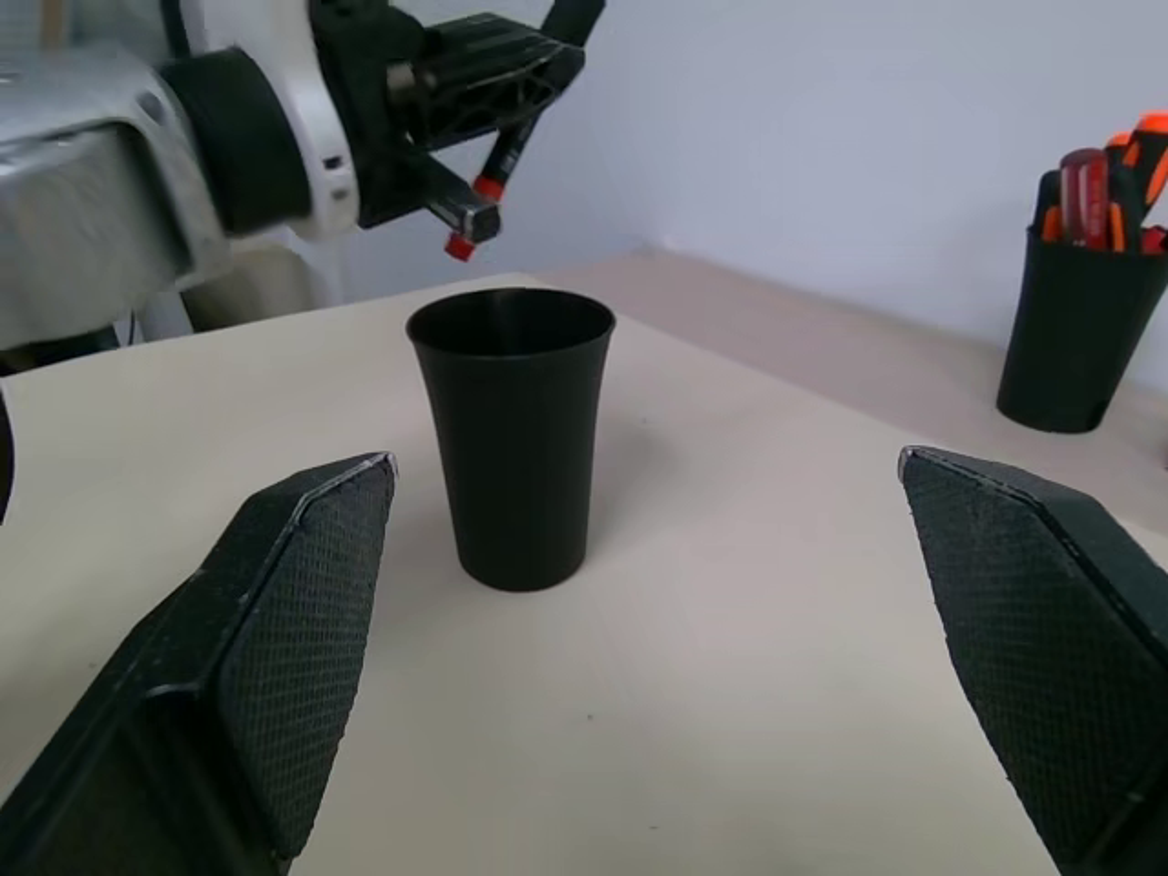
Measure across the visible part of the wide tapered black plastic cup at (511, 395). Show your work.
Real size ≈ 12.9 cm
Edge pixels: (511, 289), (511, 590)
Size in the image = 590 - 289 = 301 px
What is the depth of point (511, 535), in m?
0.293
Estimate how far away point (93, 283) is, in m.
0.170
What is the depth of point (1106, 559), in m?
0.066
